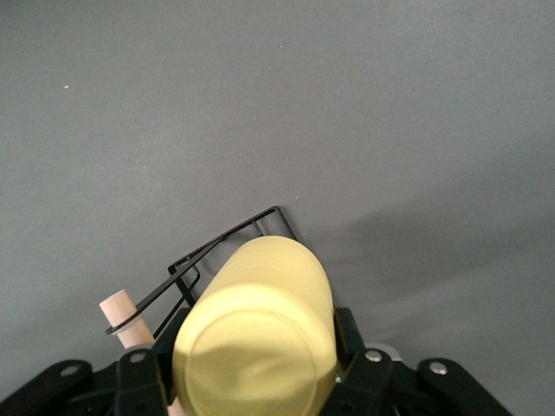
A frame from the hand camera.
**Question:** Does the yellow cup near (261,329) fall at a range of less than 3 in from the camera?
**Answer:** no

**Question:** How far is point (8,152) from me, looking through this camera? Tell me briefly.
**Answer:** The estimated depth of point (8,152) from the camera is 14.2 in.

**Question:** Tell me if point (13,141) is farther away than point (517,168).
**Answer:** yes

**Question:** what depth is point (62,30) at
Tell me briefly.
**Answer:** The range from the camera to point (62,30) is 13.1 in.

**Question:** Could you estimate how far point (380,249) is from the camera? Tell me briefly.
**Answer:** The camera is separated from point (380,249) by 12.8 in.

